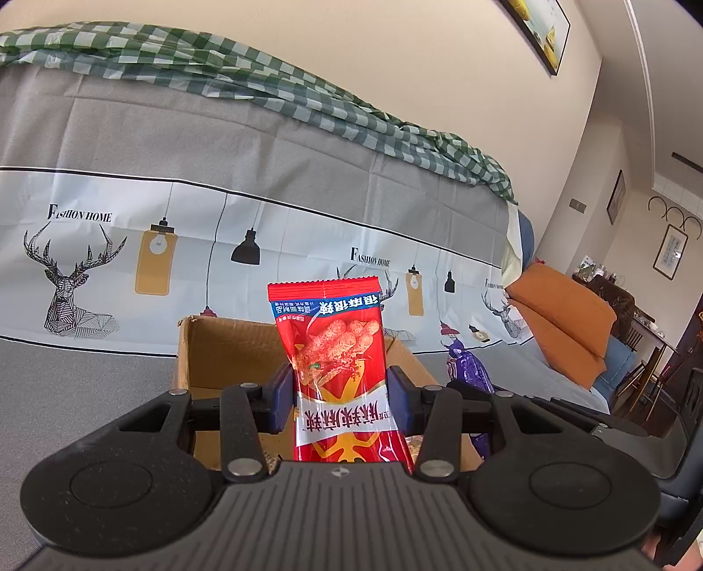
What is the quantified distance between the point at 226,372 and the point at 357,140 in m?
0.533

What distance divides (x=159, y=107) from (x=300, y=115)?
264mm

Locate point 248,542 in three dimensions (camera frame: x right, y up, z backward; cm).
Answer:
(-1.5, -4.0, -4.0)

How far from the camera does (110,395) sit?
30.0cm

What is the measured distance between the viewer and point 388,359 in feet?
1.456

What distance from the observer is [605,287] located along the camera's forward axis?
2128mm

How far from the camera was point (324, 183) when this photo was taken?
631mm

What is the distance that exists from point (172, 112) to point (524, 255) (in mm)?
1320

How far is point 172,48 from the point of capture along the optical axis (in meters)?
0.364

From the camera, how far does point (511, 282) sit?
1162 mm

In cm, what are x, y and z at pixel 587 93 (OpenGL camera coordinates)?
(152.3, 124.8, -130.4)

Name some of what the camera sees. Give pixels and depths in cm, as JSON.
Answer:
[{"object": "purple packet", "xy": [466, 369], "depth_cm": 21.5}, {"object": "red snack packet", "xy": [336, 352], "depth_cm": 15.7}, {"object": "open cardboard box", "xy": [220, 347], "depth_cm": 33.0}]

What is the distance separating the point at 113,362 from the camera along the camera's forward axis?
341mm

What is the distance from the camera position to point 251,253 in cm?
57.4

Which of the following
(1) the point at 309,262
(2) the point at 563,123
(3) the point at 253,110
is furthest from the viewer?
(2) the point at 563,123

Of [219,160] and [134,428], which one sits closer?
[134,428]

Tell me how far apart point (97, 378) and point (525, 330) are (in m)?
1.157

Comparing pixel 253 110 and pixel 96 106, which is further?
pixel 253 110
